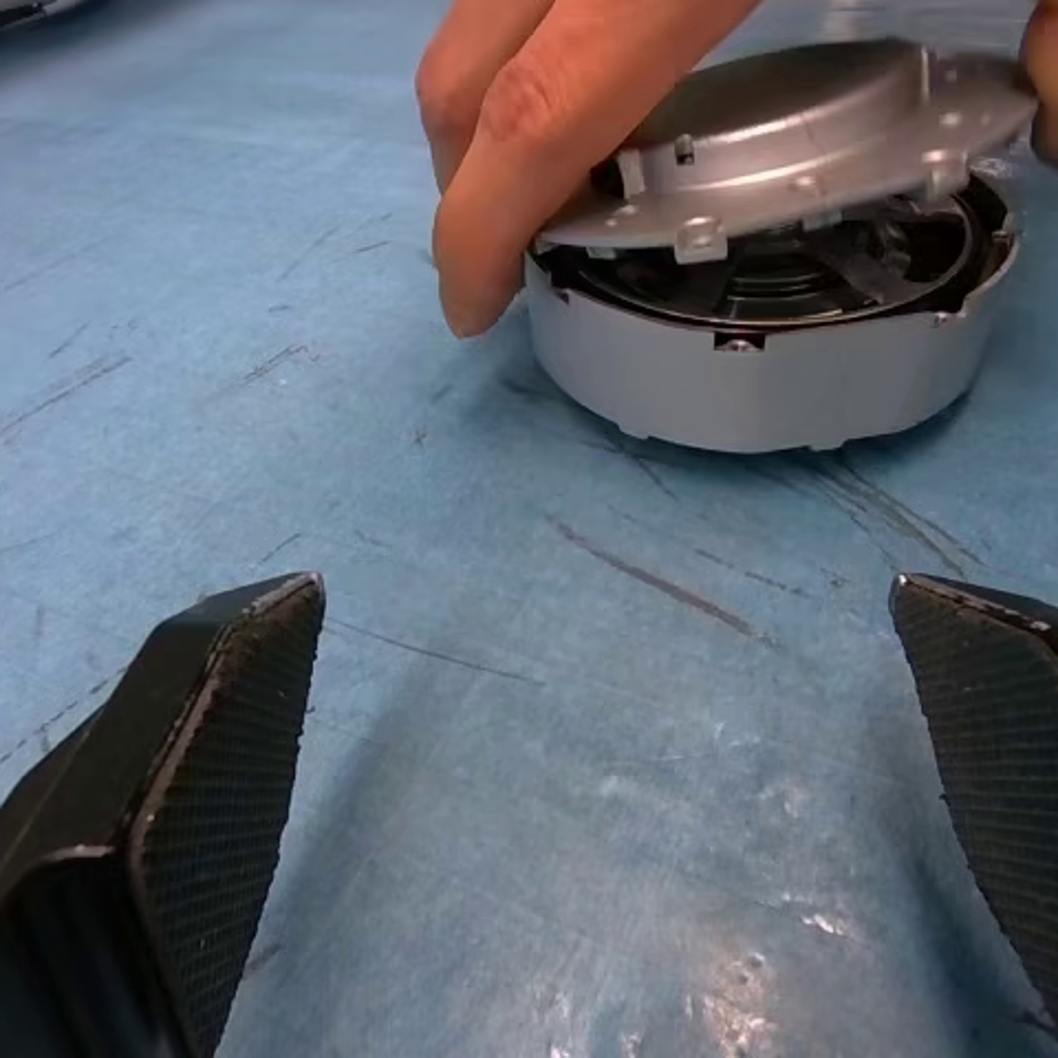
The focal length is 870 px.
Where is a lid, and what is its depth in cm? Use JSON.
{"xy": [801, 133], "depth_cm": 13.3}
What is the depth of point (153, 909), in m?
0.061
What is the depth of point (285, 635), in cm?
9.1
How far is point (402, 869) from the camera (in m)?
0.115
